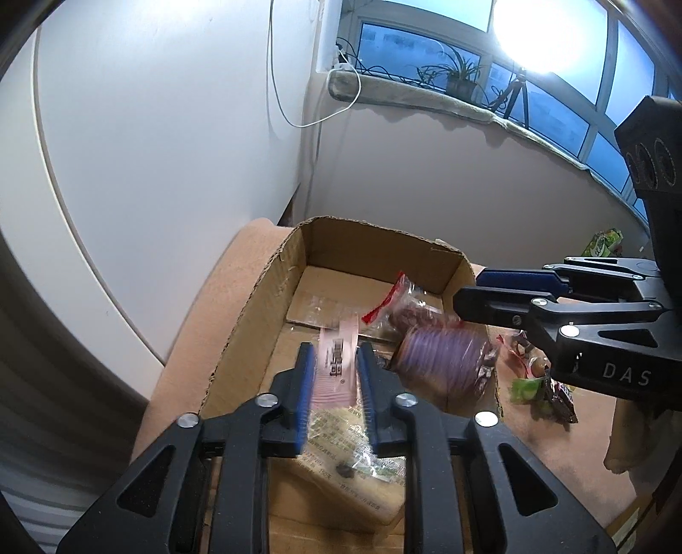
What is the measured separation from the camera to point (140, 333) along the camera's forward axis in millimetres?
163

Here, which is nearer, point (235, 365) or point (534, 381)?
point (235, 365)

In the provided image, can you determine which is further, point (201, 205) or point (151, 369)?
point (201, 205)

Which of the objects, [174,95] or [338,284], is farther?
[338,284]

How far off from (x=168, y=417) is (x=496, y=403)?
242 millimetres

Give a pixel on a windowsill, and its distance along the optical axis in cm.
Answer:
(426,98), 49.7 cm

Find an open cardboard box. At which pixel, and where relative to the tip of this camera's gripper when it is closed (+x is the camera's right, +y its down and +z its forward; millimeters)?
[273,273], offset (-49, -43, 71)

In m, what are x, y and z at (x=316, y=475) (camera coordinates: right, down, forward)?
(-0.011, 0.106, 0.116)

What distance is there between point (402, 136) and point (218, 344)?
2.061 feet

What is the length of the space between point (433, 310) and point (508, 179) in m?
0.655

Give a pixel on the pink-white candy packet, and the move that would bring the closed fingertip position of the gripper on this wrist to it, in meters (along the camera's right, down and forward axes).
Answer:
(339, 362), offset (0.002, 0.002, -0.014)

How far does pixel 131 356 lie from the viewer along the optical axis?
145mm

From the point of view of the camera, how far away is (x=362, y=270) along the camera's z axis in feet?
0.911

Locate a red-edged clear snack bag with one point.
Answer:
(400, 303)

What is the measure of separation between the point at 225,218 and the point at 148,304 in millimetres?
157

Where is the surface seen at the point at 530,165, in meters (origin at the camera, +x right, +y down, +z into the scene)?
(0.560, -0.342, 0.548)

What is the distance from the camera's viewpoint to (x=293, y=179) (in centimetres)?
60.6

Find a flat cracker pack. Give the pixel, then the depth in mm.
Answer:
(353, 465), 123 mm

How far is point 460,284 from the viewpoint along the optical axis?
0.766 ft

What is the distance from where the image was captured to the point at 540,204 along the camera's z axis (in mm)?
622

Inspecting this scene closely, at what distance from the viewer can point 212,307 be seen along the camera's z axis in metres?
0.245

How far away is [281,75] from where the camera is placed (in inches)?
12.82
